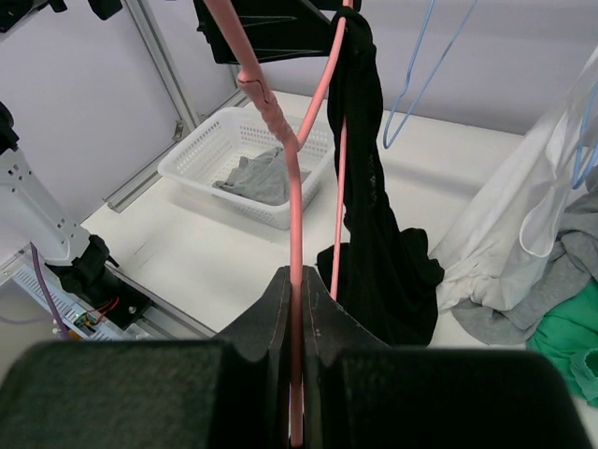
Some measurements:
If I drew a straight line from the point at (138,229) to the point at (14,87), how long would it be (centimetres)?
Just about 36.4 cm.
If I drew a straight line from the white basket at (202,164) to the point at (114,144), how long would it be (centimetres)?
Just about 25.8 cm.
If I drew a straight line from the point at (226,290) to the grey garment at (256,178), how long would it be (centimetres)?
Just about 23.2 cm.
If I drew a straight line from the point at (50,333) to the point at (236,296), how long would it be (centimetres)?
Just about 35.3 cm.
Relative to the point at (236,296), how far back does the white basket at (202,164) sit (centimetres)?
Depth difference is 21.6 cm.
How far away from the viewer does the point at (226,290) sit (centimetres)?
Its depth is about 66.9 cm.
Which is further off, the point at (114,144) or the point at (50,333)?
The point at (114,144) sits farther back.
